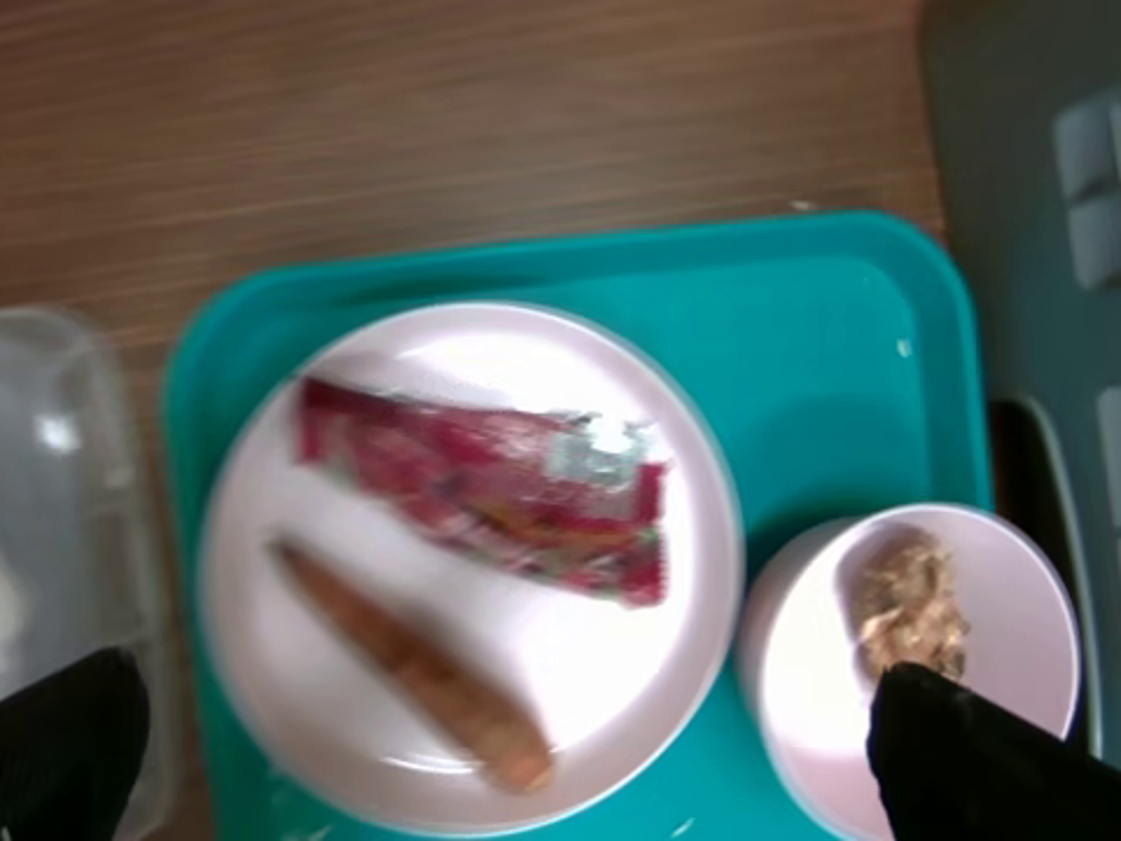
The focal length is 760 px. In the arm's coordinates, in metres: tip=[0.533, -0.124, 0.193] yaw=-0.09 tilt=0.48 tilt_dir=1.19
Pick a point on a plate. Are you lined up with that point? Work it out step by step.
Plate: pixel (568, 659)
Spot straight below the gripper: (437, 519)
Error right in the image ≈ 0.050 m
Error up in the image ≈ -0.055 m
Image right, in the arm's axes = (cos(yaw), sin(yaw)) = (cos(-0.09), sin(-0.09)) = (0.996, -0.090)
Image up, in the arm's axes = (-sin(yaw), cos(yaw)) = (0.090, 0.996)
Move = error right × image right + error up × image up = 0.050 × (0.996, -0.090) + (-0.055) × (0.090, 0.996) = (0.045, -0.059) m
Goal = tip + move = (0.533, -0.124) + (0.045, -0.059) = (0.578, -0.183) m
Length of the move = √(0.045² + (-0.059)²) = 0.074 m
Lined up (within 0.02 m)? 0.074 ≥ 0.02, so no
